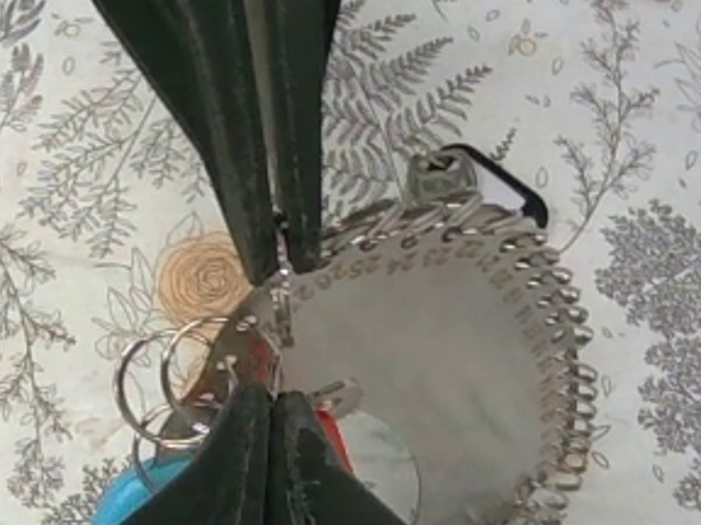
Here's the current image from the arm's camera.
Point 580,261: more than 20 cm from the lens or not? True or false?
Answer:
True
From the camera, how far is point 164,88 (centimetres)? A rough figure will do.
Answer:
It's about 17 cm away.
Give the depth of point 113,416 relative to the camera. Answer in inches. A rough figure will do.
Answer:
Approximately 12 in.
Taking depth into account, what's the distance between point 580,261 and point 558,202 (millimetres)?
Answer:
Close to 24 mm.
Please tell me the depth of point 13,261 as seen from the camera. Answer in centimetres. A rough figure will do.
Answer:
Estimated at 32 cm.
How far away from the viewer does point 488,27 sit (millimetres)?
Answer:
386 mm from the camera.
